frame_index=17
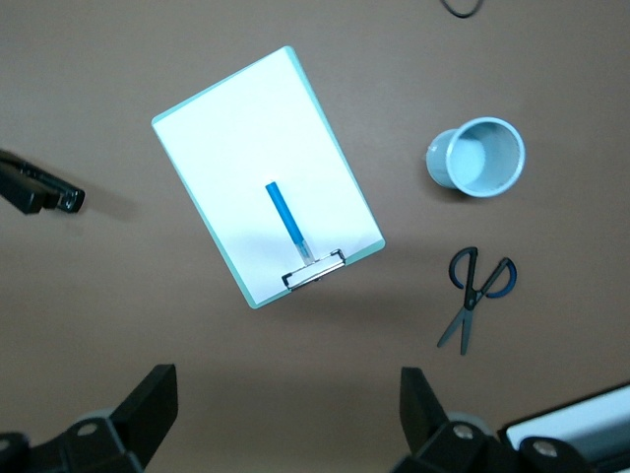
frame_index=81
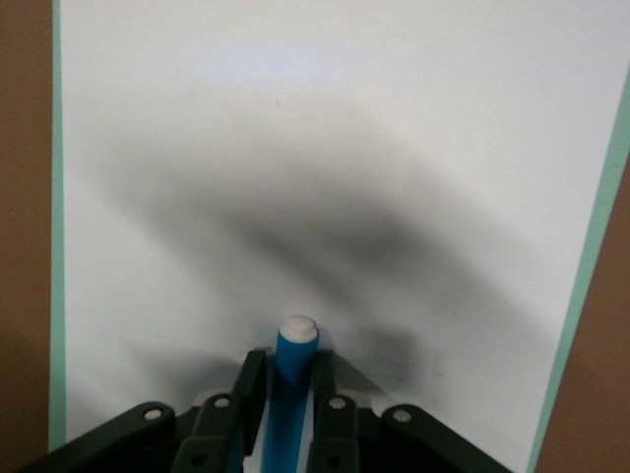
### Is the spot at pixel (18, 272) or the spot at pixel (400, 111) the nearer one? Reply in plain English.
That's the spot at pixel (400, 111).

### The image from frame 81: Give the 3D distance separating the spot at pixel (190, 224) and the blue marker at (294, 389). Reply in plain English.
~0.079 meters

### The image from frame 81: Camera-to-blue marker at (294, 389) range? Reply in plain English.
0.153 meters.

